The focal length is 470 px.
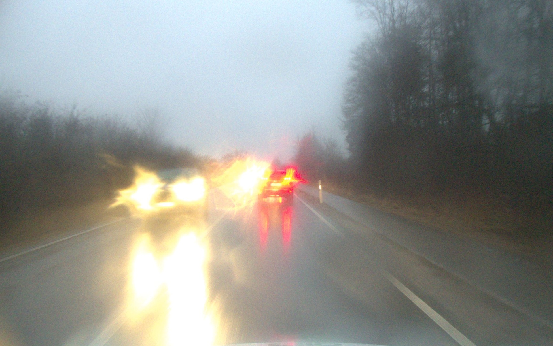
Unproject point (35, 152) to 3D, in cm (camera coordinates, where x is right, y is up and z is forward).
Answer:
(-1017, 68, 1924)

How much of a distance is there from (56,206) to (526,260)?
1797 cm

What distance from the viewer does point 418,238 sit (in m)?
11.9

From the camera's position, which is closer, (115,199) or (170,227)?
(170,227)

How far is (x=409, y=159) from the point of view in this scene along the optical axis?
3663 centimetres

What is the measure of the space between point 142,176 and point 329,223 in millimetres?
24247

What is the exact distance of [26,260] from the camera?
9057mm

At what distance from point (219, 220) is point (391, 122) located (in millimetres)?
24169

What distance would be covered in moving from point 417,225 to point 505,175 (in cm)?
1212

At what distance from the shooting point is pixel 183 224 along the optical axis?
50.5 ft

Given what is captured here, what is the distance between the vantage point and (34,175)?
1803 cm

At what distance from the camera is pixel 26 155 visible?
20.1 m

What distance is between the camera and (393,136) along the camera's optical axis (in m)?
31.6

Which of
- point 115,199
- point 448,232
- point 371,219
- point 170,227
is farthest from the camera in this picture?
point 115,199

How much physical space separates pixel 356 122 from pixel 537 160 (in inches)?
454

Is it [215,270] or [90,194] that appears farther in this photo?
[90,194]

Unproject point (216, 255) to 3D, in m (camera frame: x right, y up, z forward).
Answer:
(-1.15, -1.43, 8.20)

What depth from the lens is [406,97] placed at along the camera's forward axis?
22.6 m

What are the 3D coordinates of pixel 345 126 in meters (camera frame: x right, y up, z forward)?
(5.02, 3.26, 36.20)

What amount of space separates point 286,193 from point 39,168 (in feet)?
34.5

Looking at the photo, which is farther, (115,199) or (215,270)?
(115,199)

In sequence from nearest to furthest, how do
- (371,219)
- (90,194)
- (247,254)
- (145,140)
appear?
(247,254) → (371,219) → (90,194) → (145,140)

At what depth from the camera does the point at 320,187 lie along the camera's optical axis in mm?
22714
